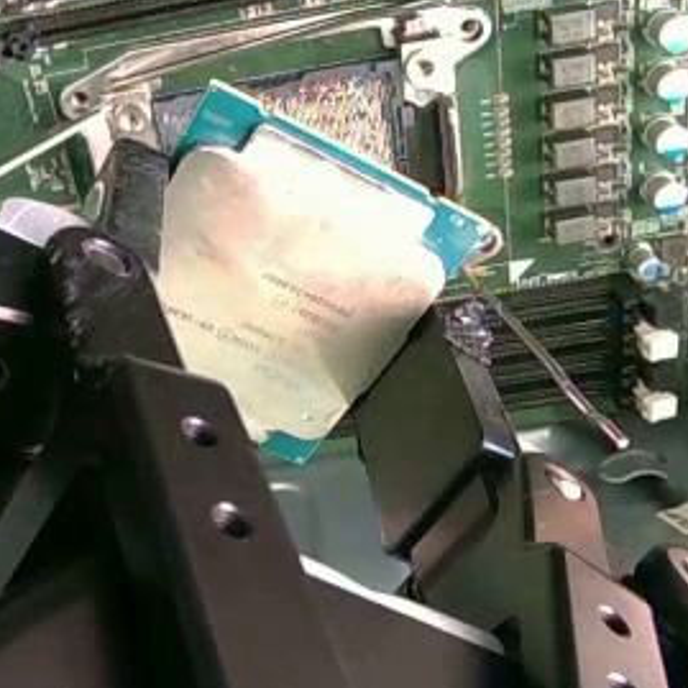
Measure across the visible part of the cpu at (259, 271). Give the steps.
Real span ≈ 3.9 cm
Endpoints: (164, 221), (399, 346)
Span in pixels = √((399 - 164)² + (346 - 221)²) = 266 px
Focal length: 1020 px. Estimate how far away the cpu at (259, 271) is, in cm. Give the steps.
Distance = focal length · real span / span in pixels = 1020 · 3.9 / 266 = 15.0 cm
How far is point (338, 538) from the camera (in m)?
0.271
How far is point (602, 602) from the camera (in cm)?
9.7
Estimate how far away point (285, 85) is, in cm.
24.1
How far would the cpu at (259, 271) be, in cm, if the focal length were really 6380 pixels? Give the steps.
Distance = focal length · real span / span in pixels = 6380 · 3.9 / 266 = 93.5 cm
